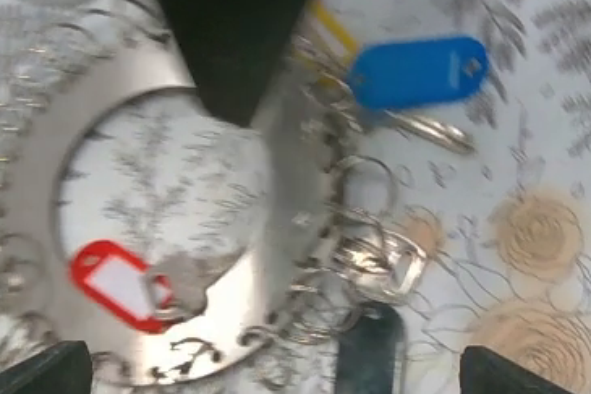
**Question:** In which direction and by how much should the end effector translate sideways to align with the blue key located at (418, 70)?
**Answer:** Right 4.8 cm

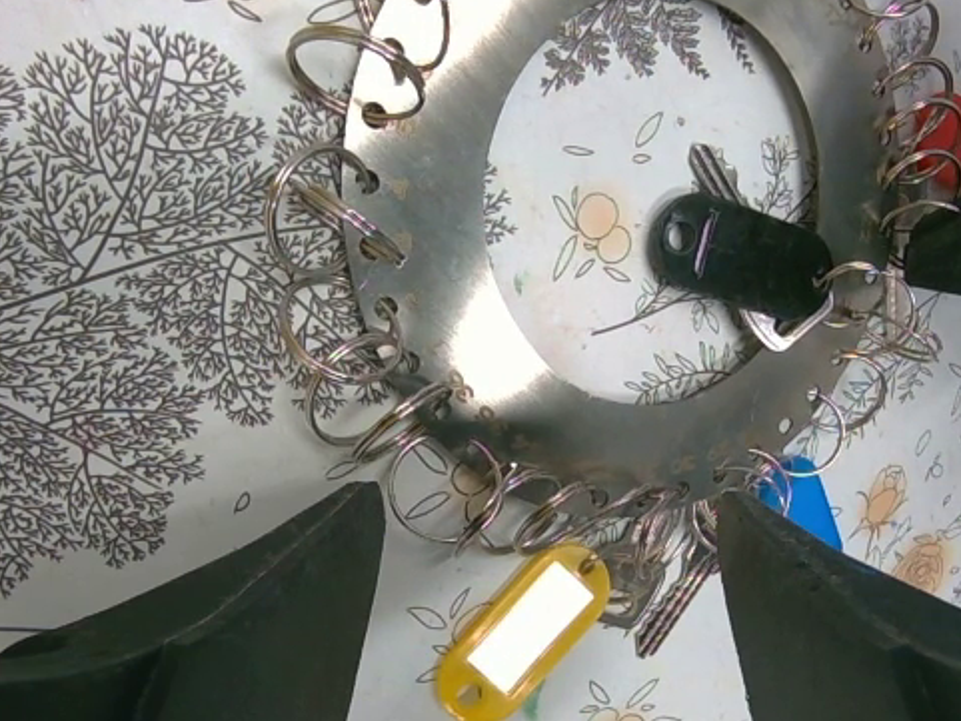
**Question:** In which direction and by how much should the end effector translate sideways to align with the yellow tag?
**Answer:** Left 0.5 cm

